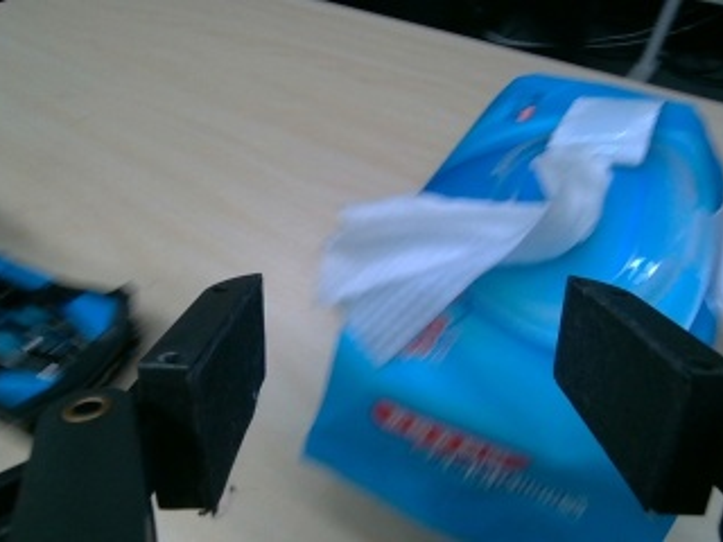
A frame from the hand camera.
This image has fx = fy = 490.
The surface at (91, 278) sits 26 centimetres from the camera.
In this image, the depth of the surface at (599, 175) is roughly 18 centimetres.
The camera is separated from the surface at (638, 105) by 21 centimetres.
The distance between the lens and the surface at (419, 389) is 15 centimetres.
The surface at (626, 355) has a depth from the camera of 8 centimetres.
